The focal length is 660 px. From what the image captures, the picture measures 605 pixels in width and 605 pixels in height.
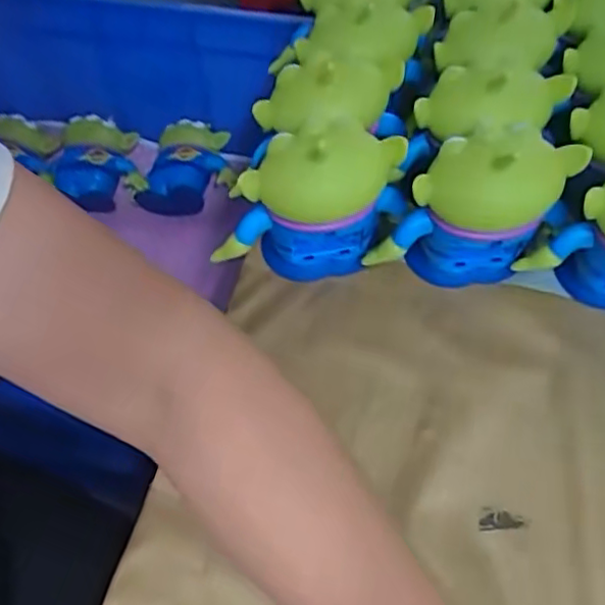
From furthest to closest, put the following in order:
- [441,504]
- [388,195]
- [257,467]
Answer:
[388,195]
[441,504]
[257,467]

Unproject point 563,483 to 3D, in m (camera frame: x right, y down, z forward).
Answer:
(0.166, 0.115, 0.419)

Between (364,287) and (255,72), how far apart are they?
1.893 feet

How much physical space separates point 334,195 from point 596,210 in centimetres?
17.3

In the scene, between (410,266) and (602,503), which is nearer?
(602,503)

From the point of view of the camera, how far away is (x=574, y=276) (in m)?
0.482

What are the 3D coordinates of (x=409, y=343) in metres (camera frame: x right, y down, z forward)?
(0.079, 0.030, 0.484)

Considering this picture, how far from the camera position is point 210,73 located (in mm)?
1034

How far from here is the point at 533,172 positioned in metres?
0.414

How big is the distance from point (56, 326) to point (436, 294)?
32.7 centimetres

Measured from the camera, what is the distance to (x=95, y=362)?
26.8 cm

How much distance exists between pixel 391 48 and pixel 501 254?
189mm

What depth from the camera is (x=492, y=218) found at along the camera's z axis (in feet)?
1.478

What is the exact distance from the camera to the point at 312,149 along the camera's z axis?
440 mm

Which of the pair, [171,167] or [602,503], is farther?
[171,167]

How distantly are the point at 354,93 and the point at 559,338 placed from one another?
28.5 centimetres

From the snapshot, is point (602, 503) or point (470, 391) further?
point (470, 391)

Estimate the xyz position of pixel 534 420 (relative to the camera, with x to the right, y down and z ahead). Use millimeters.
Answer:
(156, 80, 444)

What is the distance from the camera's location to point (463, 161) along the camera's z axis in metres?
0.434

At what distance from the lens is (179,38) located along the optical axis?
3.496 feet

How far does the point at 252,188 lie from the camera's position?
476mm

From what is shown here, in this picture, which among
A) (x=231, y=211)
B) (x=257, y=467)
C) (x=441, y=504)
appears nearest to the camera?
(x=257, y=467)

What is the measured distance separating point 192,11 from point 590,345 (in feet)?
2.832
